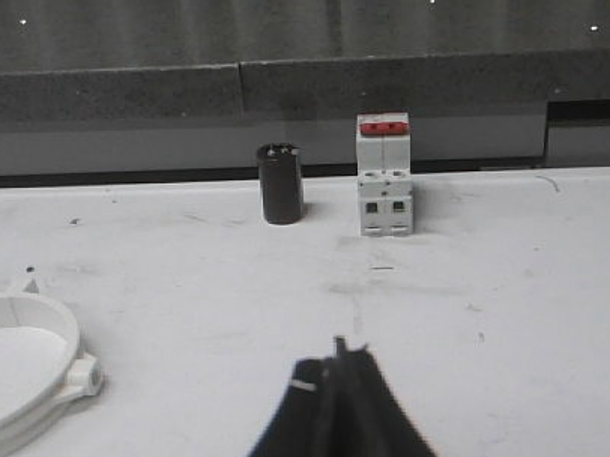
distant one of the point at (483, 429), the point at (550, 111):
point at (550, 111)
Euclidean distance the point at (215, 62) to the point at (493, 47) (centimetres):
20.7
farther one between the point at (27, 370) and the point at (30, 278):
point at (30, 278)
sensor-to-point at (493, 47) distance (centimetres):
54.0
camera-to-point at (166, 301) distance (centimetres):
45.8
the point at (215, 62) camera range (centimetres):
55.6
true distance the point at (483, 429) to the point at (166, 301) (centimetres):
20.9
